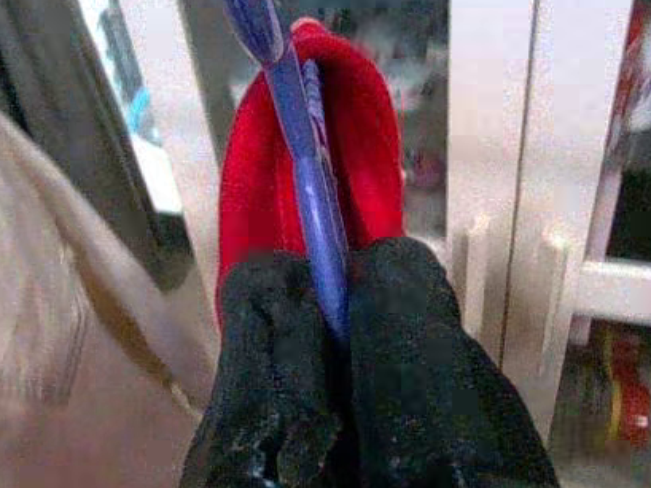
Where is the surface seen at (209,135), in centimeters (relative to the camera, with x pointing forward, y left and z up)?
(65.1, 11.9, 11.0)

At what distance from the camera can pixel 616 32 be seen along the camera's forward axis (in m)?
0.466

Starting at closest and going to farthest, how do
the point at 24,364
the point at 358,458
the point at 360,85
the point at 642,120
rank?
1. the point at 358,458
2. the point at 360,85
3. the point at 24,364
4. the point at 642,120

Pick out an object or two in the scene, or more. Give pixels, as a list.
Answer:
- purple hanger (268, 29)

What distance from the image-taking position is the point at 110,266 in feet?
1.606

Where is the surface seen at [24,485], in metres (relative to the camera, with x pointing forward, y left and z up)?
(0.367, 0.173, -0.139)

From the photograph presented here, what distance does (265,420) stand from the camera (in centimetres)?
6.2

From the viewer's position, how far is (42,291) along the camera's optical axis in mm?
403

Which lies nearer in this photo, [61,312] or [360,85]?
[360,85]

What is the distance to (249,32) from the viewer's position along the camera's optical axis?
0.244ft

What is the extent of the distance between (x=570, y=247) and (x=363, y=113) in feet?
1.710

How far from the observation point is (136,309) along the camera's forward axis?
519mm

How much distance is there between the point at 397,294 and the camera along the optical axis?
76mm

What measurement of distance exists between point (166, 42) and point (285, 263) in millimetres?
550

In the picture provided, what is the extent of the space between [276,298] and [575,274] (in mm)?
596

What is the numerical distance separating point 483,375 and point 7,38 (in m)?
1.006

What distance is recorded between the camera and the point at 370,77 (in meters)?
0.122
